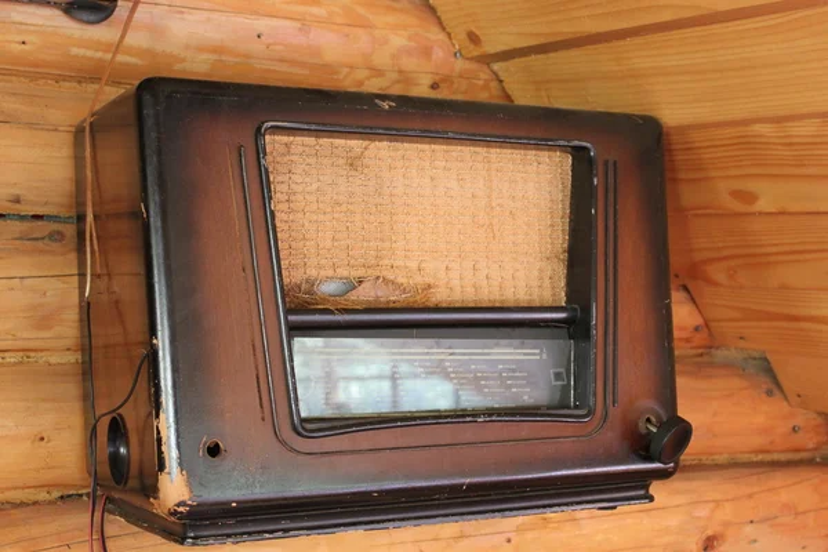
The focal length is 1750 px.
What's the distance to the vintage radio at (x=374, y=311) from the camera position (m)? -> about 1.721m
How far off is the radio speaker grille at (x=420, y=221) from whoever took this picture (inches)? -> about 69.3in
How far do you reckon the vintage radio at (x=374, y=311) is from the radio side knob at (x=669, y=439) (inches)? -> about 13.1in
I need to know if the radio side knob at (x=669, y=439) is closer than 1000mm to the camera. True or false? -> false
